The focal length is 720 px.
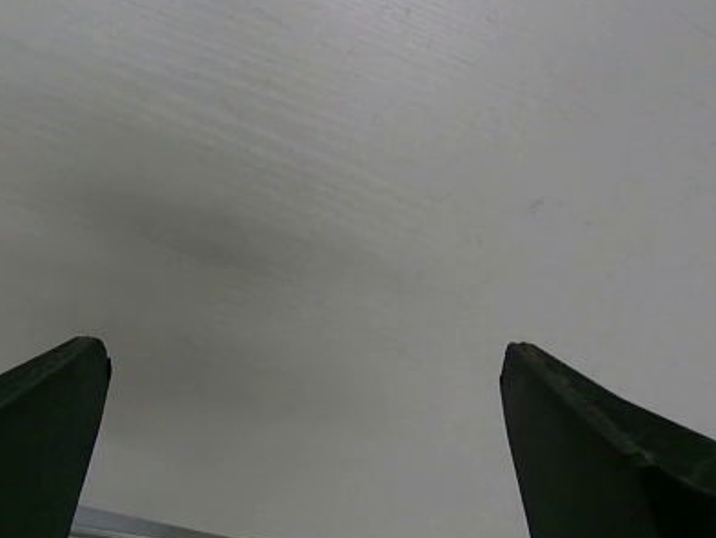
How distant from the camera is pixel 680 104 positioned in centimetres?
29.5

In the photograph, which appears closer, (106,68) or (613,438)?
(613,438)

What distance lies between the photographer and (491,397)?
0.336 meters

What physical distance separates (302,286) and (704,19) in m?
0.190

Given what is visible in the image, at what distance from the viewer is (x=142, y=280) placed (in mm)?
285

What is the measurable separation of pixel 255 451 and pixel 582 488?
241mm

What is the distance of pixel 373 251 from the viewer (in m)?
0.297

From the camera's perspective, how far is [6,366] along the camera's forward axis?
289mm

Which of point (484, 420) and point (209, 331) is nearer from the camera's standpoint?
point (209, 331)

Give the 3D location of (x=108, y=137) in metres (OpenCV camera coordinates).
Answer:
(-0.093, -0.049, 0.261)

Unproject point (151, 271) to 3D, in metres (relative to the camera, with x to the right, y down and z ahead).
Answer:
(-0.083, 0.001, 0.284)

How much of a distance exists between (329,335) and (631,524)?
0.741ft

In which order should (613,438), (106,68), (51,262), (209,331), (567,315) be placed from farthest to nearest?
(567,315), (209,331), (51,262), (106,68), (613,438)

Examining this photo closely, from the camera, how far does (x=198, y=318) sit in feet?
0.970

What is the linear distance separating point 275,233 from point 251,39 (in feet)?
0.247

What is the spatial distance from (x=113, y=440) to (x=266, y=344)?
0.082 meters

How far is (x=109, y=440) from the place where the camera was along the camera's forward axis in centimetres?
31.2

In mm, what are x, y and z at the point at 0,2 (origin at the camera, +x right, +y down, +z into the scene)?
(-122, -91, 238)

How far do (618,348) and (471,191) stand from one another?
110mm

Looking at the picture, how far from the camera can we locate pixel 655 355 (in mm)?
342

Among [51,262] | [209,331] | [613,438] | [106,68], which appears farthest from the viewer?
[209,331]

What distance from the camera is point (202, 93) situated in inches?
10.28

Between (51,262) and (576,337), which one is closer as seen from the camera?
(51,262)
